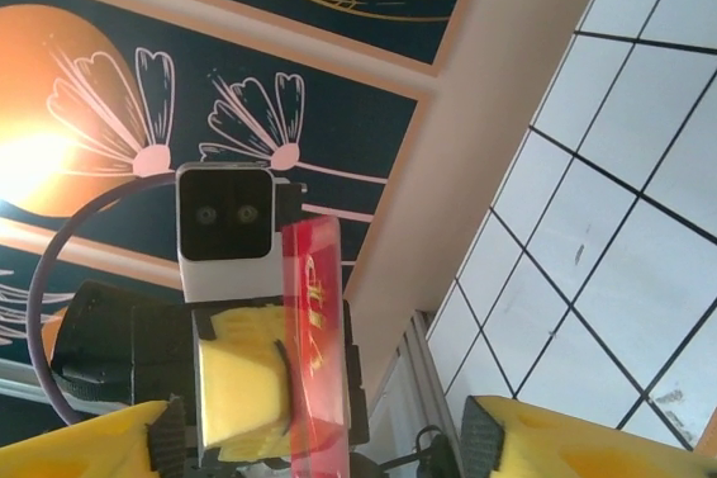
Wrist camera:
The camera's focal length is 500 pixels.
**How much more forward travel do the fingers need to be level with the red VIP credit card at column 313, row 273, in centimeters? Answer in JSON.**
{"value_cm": 2.3}

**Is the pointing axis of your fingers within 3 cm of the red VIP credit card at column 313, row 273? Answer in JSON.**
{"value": true}

